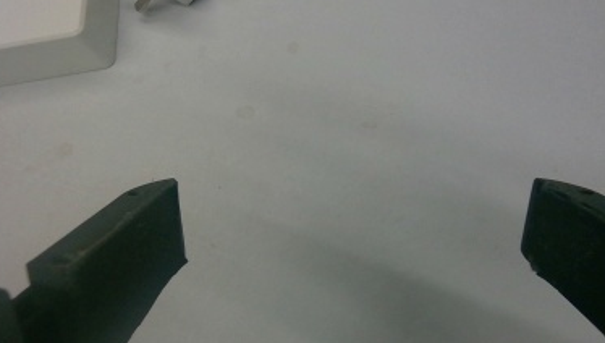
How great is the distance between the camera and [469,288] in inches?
5.15

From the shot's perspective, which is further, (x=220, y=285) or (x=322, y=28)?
(x=322, y=28)

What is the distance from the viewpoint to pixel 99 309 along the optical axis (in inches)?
2.52

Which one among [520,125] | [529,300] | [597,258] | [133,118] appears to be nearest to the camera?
[597,258]

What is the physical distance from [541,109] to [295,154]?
113 mm

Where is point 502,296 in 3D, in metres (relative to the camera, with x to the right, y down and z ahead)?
(0.075, 0.047, 0.128)

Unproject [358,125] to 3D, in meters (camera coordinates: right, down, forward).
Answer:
(0.026, -0.021, 0.160)

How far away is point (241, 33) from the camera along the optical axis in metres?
0.187

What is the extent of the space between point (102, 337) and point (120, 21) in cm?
18.9

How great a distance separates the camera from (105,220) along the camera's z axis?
7.1 cm

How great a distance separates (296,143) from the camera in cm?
16.0

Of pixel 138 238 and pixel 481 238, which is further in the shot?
pixel 481 238

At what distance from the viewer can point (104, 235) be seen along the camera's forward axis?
0.066 metres

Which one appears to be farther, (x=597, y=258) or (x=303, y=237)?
(x=303, y=237)

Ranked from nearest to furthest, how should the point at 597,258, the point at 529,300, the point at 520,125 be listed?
the point at 597,258 < the point at 529,300 < the point at 520,125

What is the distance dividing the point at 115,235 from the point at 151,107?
4.88 inches

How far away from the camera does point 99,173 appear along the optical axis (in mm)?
166

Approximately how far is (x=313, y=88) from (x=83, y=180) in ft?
0.378

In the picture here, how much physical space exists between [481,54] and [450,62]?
0.052 feet

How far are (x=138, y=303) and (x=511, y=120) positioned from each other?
6.22 inches

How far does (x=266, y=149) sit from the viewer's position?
0.161 m

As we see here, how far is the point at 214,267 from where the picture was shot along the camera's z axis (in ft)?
0.475

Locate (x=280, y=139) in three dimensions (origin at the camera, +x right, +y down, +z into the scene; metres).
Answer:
(-0.010, -0.015, 0.162)
